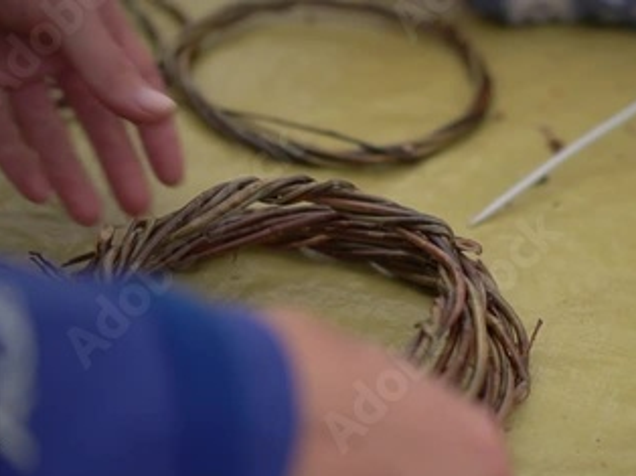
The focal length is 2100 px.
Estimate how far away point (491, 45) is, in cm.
127.2
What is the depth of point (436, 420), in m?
0.720
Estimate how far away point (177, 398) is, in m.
0.689
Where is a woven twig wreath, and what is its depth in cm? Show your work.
Location: (343, 235)
Endpoints: (35, 256), (529, 337)
Size in the image = √((529 − 35)² + (337 − 256)²) = 501 px
Actual size ≈ 24.0 cm
Depth = focal length × actual size ÷ size in the image = 2100 × 24.0 ÷ 501 = 100.6 cm
